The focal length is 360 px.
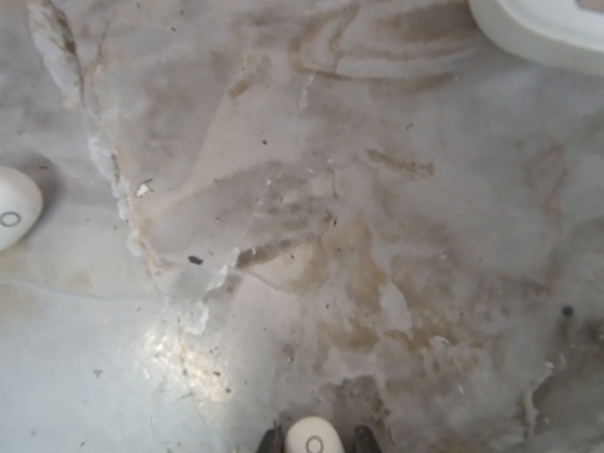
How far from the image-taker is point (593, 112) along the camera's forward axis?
3.72 inches

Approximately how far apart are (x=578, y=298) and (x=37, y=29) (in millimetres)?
162

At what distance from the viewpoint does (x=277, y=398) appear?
0.10 metres

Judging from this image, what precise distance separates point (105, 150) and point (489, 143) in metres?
0.10

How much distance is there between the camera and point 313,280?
97 millimetres

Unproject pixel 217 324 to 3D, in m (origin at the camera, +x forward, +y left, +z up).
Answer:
(0.099, 0.023, -0.025)

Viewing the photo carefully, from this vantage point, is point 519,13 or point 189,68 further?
point 189,68

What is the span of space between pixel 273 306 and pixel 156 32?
3.02 inches

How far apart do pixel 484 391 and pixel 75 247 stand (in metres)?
0.12

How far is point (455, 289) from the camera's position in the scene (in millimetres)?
95

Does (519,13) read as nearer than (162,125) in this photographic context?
Yes

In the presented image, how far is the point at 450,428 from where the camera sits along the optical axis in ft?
0.31

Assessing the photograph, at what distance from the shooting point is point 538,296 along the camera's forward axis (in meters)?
0.09

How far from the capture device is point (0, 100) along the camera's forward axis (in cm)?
10.5

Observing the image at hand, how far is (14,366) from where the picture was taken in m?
0.10

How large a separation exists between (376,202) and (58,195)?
0.09 m

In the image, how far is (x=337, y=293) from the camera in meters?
0.10

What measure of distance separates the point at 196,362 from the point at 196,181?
0.152 feet

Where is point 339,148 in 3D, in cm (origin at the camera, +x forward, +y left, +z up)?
(9.8, -1.0, 2.0)

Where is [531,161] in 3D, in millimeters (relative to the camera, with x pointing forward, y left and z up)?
(95, -62, 16)
